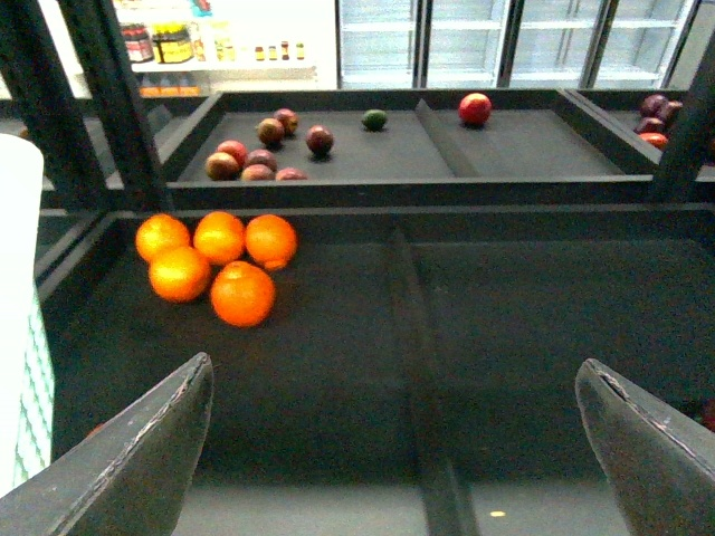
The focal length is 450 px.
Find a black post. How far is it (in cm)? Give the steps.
Pixel: (101, 73)
Endpoints: (98, 110), (140, 96)
Size in the image = √((140 - 98)² + (110 - 96)²) = 44 px
Real size ≈ 7.3 cm
Distance from the camera = focal length × real size / size in the image = 450 × 7.3 / 44 = 74.7 cm
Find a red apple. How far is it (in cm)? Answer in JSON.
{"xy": [237, 150], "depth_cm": 109.8}
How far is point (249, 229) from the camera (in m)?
0.769
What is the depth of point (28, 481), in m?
0.063
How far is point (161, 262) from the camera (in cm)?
68.3
